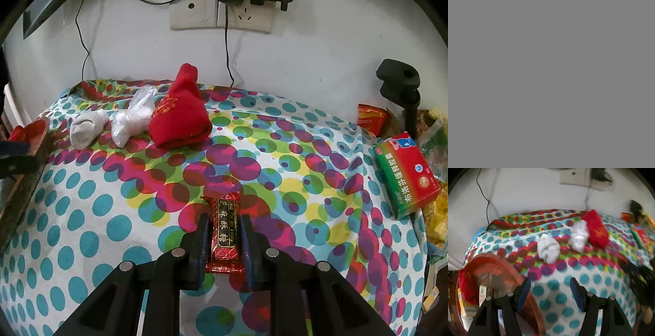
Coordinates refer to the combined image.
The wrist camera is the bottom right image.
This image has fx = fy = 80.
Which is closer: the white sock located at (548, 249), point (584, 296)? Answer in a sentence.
Of the white sock located at (548, 249) and point (584, 296), the camera is closer to point (584, 296).
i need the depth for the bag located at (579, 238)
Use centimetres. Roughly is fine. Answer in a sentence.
The z-distance from the camera to the bag located at (579, 238) is 17cm.
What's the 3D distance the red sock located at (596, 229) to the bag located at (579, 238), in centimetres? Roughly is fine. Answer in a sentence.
Measured point to point, the red sock located at (596, 229) and the bag located at (579, 238) are 6cm apart.
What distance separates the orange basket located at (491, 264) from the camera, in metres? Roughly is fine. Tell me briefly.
The depth of the orange basket located at (491, 264) is 0.18m.
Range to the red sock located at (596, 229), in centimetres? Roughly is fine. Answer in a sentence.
From where the picture was taken, the red sock located at (596, 229) is about 17cm away.
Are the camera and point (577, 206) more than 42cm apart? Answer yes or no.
no
